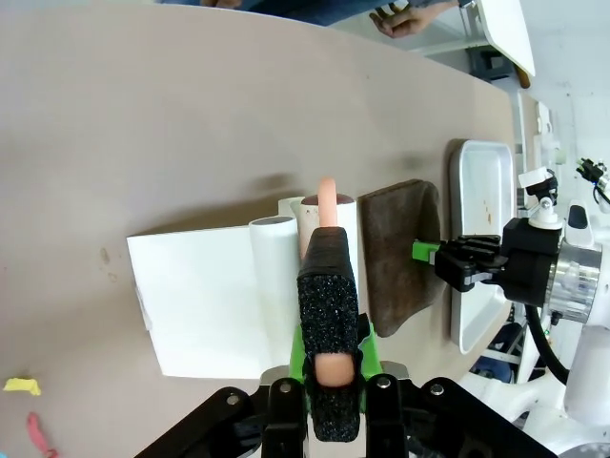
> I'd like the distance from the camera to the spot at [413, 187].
The camera is 400 millimeters from the spot at [413, 187].
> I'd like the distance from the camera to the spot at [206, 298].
The camera is 204 millimeters from the spot at [206, 298].
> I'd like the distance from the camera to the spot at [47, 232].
The camera is 168 millimeters from the spot at [47, 232].
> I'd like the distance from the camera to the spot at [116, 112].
The camera is 189 millimeters from the spot at [116, 112].
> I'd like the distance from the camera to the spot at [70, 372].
The camera is 179 millimeters from the spot at [70, 372].
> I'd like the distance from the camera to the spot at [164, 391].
The camera is 226 millimeters from the spot at [164, 391].
